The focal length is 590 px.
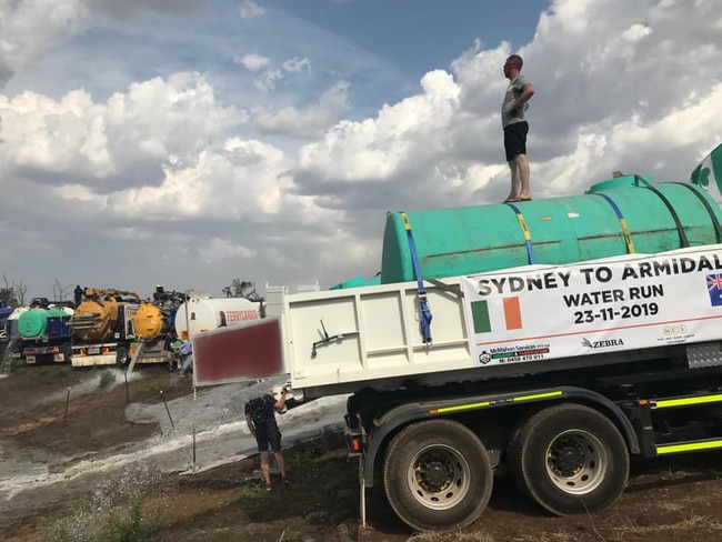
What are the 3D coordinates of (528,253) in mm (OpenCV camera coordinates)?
(1590, -164, 5574)

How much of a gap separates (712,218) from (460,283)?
2.70 m

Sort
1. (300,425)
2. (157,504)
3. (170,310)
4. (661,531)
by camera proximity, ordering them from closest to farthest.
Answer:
(661,531) < (157,504) < (300,425) < (170,310)

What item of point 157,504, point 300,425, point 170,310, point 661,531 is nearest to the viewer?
point 661,531

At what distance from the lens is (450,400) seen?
5371 millimetres

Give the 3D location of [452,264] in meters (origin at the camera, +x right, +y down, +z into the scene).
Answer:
(0.87, -0.06, 5.54)

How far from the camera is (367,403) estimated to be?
5.66 metres

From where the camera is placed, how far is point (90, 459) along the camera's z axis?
38.9 feet

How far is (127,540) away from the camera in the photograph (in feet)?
18.6

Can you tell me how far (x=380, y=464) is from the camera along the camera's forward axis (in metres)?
5.38

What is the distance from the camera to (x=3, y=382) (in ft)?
76.6

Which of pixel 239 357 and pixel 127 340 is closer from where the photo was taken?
pixel 239 357

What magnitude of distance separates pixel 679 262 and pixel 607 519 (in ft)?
7.87

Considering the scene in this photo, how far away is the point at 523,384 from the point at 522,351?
0.51 metres

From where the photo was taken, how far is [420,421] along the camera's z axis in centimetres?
527

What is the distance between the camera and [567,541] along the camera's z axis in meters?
4.77

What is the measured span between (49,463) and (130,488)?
14.9 ft

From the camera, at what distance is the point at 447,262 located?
5543 mm

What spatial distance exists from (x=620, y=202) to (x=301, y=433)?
269 inches

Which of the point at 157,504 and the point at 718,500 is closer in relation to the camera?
the point at 718,500

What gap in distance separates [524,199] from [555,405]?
2280 mm

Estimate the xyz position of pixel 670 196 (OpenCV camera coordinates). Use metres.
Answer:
(3.12, -0.76, 5.91)
